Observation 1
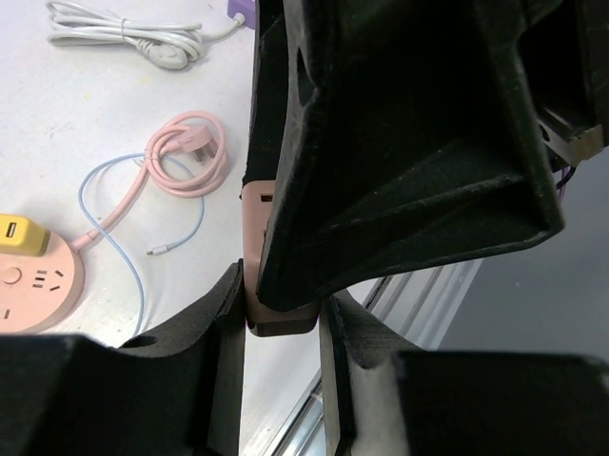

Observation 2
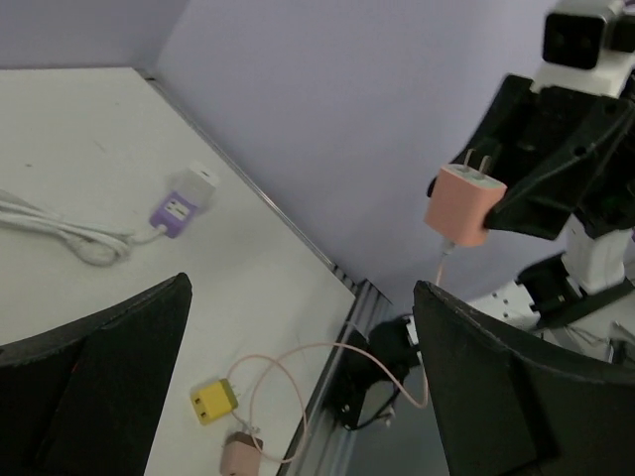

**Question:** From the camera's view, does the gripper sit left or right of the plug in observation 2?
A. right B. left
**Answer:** A. right

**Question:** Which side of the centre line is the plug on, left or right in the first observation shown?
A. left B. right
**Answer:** A. left

